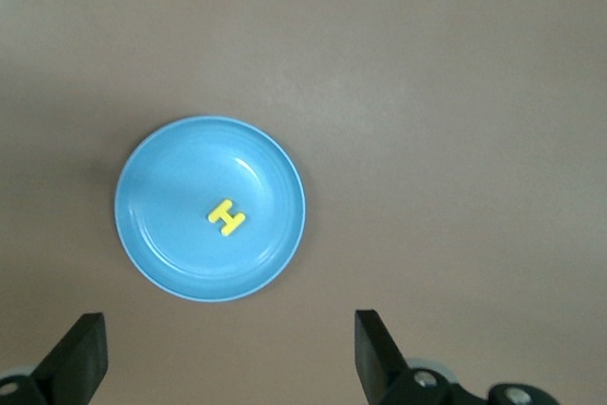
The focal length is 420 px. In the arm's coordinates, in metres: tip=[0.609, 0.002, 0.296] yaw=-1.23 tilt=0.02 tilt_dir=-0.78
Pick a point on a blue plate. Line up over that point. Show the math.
Blue plate: at (165, 216)
Spot straight below the gripper: (241, 189)
Offset right in the image ≈ -0.081 m
Offset up in the image ≈ -0.027 m
Image right, in the arm's axes = (cos(yaw), sin(yaw)) = (cos(-1.23), sin(-1.23)) = (0.334, -0.942)
Image up, in the arm's axes = (-sin(yaw), cos(yaw)) = (0.942, 0.334)
Move = offset right × image right + offset up × image up = -0.081 × (0.334, -0.942) + (-0.027) × (0.942, 0.334) = (-0.052, 0.067) m
Goal = tip + move = (0.609, 0.002) + (-0.052, 0.067) = (0.557, 0.069) m
Distance to move = √((-0.052)² + 0.067²) = 0.085 m
Lined up before the move (within 0.02 m)? 0.085 ≥ 0.02, so no
